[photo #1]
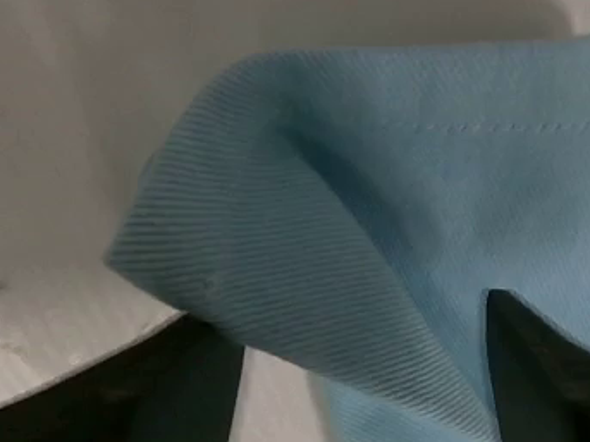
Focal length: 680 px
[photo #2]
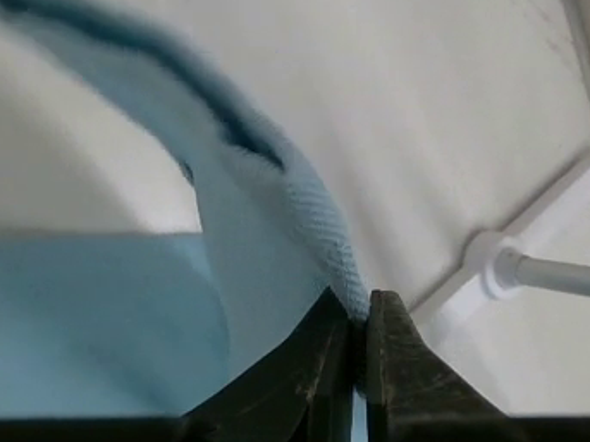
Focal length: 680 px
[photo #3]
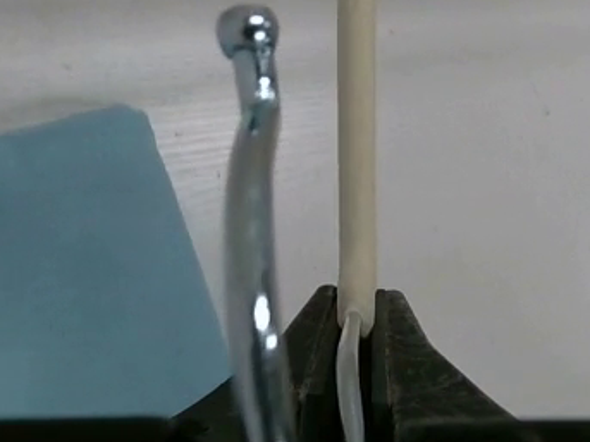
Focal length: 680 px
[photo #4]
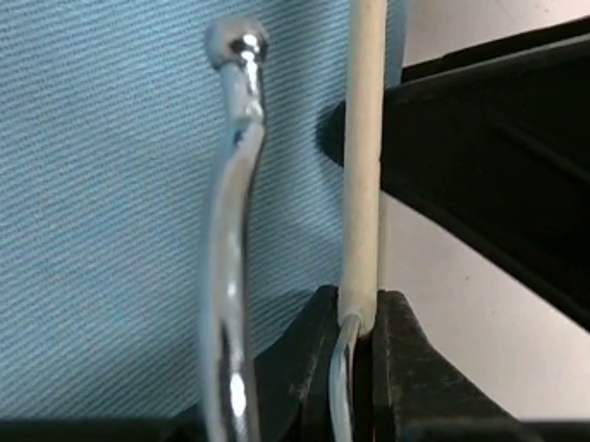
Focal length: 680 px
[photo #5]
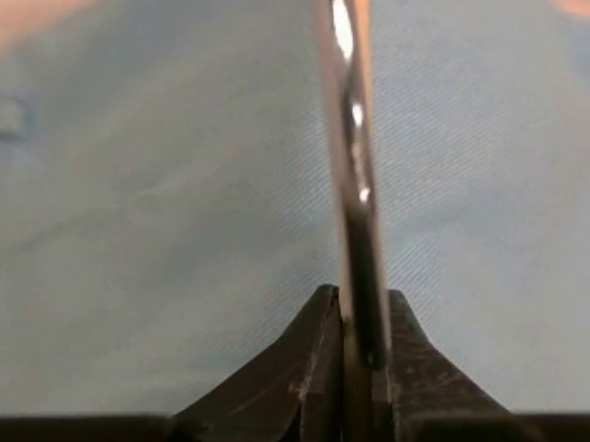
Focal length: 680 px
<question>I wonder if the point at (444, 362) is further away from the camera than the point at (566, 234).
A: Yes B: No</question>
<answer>B</answer>
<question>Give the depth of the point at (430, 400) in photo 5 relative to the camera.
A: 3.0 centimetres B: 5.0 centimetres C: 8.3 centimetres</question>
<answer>C</answer>
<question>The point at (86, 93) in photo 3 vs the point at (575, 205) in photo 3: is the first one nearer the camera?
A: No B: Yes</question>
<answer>B</answer>
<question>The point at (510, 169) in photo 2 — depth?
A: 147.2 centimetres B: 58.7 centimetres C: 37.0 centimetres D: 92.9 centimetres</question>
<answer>B</answer>
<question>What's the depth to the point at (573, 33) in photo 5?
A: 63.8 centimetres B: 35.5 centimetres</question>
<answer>B</answer>
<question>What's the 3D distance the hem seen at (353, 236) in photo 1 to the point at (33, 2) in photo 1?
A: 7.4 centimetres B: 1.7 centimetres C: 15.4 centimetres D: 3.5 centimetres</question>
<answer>A</answer>
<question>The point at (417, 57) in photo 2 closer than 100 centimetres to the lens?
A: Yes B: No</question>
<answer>A</answer>
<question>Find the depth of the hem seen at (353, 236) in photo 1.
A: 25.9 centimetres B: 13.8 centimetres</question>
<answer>B</answer>
